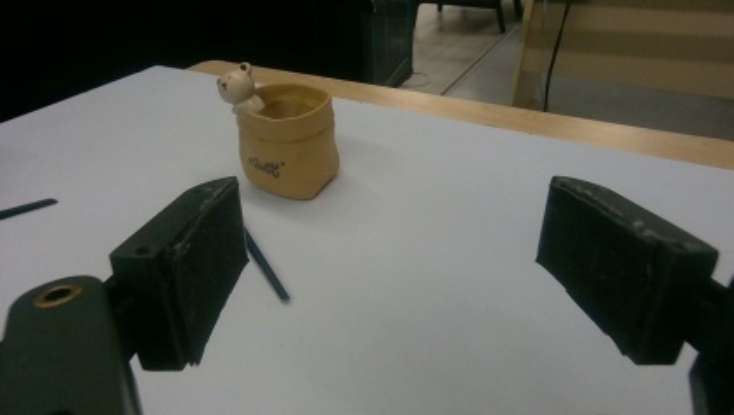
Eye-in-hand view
Determine the physical width of the tan pouch-shaped cup. (Unit: millimeters) Use a full sentence. The real-world width of the tan pouch-shaped cup is close to 77 mm.
